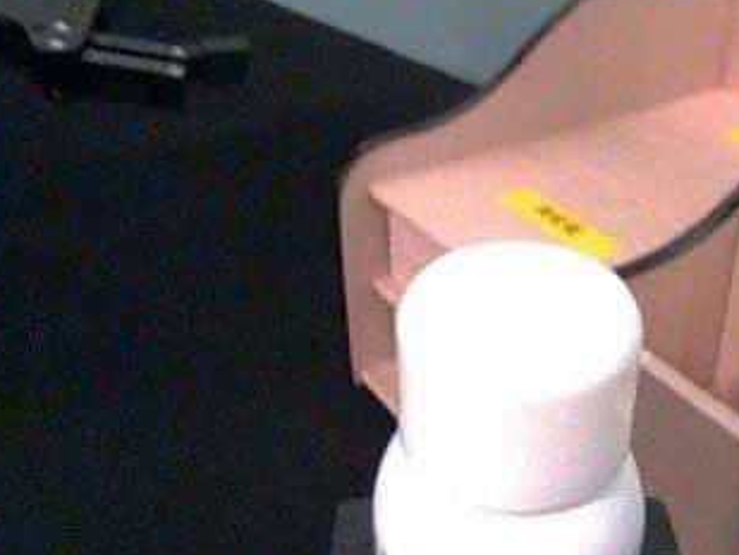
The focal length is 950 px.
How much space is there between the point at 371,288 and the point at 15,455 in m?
0.137

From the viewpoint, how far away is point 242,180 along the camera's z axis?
52.0cm

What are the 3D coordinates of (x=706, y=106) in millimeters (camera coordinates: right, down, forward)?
(139, -70, 374)

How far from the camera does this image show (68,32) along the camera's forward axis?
0.348 meters

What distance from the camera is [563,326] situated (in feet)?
0.391

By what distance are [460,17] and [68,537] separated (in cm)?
44.0

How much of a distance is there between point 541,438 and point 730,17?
310mm

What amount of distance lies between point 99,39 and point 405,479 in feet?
0.874

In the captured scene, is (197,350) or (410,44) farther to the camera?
(410,44)

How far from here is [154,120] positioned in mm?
598

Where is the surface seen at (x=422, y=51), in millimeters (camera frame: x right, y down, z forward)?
(39, -164, 677)

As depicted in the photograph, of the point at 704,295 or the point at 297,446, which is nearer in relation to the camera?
the point at 704,295

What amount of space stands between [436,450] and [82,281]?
34.5 cm

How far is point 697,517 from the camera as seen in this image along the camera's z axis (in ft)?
0.716

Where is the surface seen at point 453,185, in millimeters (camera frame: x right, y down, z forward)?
(29, -32, 320)

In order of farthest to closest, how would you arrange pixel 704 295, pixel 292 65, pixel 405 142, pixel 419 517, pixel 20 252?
1. pixel 292 65
2. pixel 20 252
3. pixel 405 142
4. pixel 704 295
5. pixel 419 517

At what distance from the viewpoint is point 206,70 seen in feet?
1.176

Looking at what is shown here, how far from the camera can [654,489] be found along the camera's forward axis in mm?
231

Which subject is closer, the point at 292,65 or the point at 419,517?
the point at 419,517

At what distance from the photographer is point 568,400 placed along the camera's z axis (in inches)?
4.49

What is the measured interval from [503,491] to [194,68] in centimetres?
26.9

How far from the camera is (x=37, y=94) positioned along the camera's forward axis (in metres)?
0.643

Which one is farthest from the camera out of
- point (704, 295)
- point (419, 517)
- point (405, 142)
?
point (405, 142)
